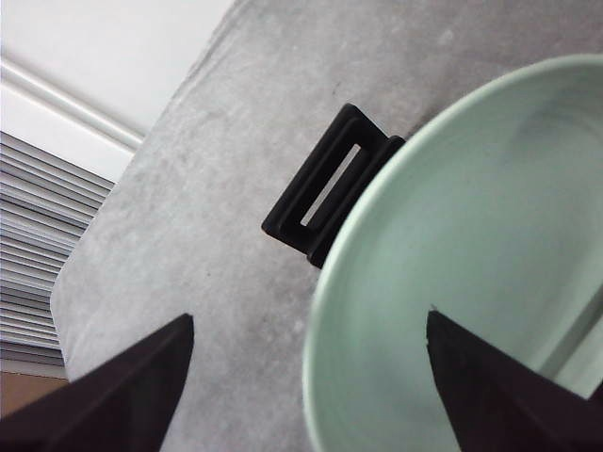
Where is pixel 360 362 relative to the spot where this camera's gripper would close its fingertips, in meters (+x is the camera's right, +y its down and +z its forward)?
(0.018, 0.020, 0.031)

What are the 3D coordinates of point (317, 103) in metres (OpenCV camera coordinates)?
(0.010, -0.133, 0.464)

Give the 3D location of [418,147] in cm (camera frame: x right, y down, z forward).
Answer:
(3.3, -2.4, 13.0)

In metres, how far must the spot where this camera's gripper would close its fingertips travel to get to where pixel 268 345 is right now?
0.28

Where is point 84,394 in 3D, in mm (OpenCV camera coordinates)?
(-42, 32, 80)

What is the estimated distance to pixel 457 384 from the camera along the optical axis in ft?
0.33

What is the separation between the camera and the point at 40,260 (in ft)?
4.45

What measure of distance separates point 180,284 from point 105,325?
0.15m

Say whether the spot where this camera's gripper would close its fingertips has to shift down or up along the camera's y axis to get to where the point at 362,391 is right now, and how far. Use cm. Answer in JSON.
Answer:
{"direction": "down", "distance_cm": 3.2}

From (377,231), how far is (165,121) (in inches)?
24.54

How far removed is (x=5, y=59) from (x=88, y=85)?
0.20m

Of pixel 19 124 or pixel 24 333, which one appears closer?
pixel 19 124

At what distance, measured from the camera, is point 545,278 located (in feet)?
0.62

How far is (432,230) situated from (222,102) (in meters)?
0.50

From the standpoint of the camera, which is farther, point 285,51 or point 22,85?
point 22,85

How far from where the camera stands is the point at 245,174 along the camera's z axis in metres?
0.50

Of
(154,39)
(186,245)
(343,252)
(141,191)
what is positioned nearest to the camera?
(343,252)

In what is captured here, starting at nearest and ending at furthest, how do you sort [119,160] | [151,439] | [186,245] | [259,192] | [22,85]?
[151,439] → [259,192] → [186,245] → [22,85] → [119,160]

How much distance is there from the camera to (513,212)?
17.2 centimetres

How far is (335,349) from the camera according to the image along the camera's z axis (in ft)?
0.47

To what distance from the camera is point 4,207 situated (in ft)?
4.05

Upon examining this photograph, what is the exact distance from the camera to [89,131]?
4.165ft

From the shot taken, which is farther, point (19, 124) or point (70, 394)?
point (19, 124)

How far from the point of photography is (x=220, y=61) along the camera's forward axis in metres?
0.64

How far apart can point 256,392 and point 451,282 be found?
260 millimetres

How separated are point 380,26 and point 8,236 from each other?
1297 millimetres

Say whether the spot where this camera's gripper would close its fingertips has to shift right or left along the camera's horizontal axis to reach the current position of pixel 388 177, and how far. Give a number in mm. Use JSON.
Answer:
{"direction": "right", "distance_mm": 23}
